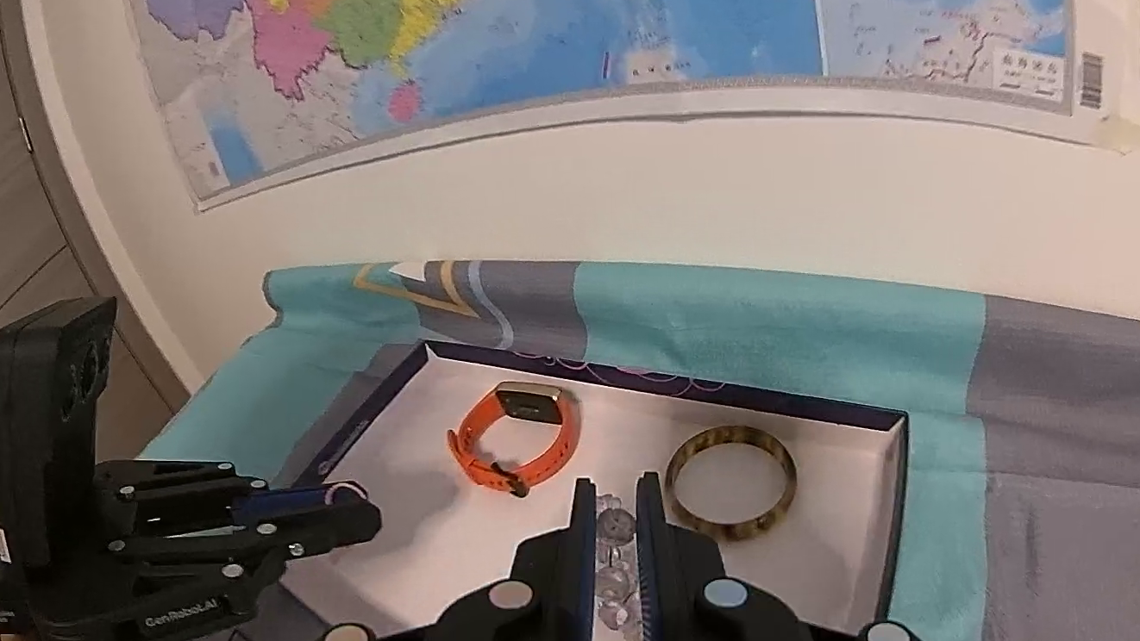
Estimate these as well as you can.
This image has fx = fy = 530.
The orange watch at (543, 404) less wide than 20 centimetres?
yes
